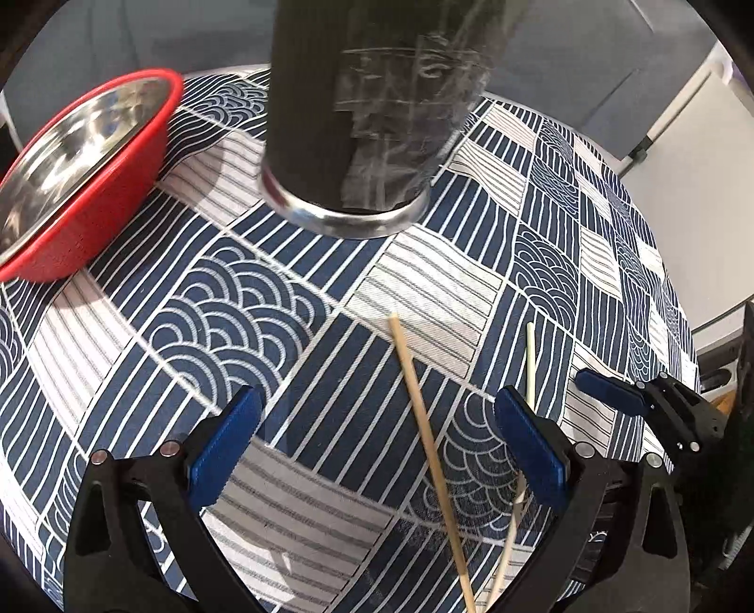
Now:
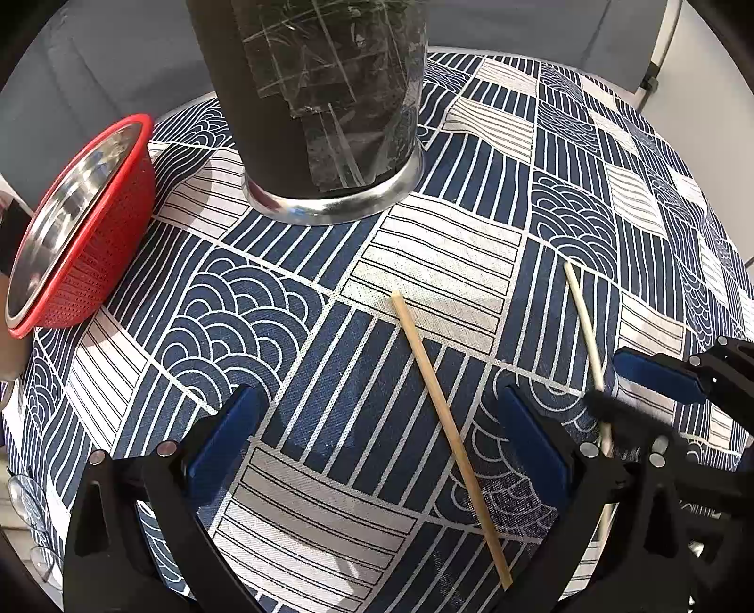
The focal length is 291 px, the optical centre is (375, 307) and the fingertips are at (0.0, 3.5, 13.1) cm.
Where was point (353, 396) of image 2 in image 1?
[348, 402]
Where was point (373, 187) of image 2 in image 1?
[386, 212]
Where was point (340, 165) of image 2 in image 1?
[370, 188]
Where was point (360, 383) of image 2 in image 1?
[355, 390]
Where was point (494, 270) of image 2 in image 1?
[476, 308]
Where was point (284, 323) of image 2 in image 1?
[288, 325]
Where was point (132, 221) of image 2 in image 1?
[142, 184]
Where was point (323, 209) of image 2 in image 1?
[325, 217]
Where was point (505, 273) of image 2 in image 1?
[484, 312]
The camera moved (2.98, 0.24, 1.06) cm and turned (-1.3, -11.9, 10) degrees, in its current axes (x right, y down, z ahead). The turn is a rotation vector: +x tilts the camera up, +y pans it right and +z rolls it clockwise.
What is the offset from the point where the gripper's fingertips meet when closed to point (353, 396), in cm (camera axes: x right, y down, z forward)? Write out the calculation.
Match in image 1: (348, 402)
Lens distortion: small
Corrected for the turn = (348, 402) rotated by (1.3, 11.9, -10) degrees = (425, 393)
Shift in x = 425 - 353 = 72 px
Pixels from centre = 425 - 375 = 50 px
Depth = (focal length * move right - pixels from centre * move ahead) / shift = (291 * 2.98 - 50 * 1.06) / 72 = (867.18 - 53) / 72 = 814.18 / 72 = 11.3 cm
Right of the camera ~ -0.9 cm
Down from the camera ~ 3.6 cm
From the fingertips = (right, down, depth) - fingertips = (-0.9, 3.6, 11.3) - (0.0, 3.5, 13.1) = (-0.9, 0.1, -1.8) cm
Between the fingers? yes
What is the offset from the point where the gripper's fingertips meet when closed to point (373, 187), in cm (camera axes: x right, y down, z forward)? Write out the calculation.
Match in image 1: (386, 212)
Lens distortion: small
Corrected for the turn = (386, 212) rotated by (1.3, 11.9, -10) degrees = (430, 196)
Shift in x = 430 - 373 = 57 px
Pixels from centre = 430 - 375 = 55 px
Depth = (focal length * move right - pixels from centre * move ahead) / shift = (291 * 2.98 - 55 * 1.06) / 57 = (867.18 - 58.3) / 57 = 808.88 / 57 = 14.2 cm
Right of the camera ~ -0.1 cm
Down from the camera ~ -6.2 cm
From the fingertips = (right, down, depth) - fingertips = (-0.1, -6.2, 14.2) - (0.0, 3.5, 13.1) = (-0.1, -9.7, 1.1) cm
Between the fingers? no
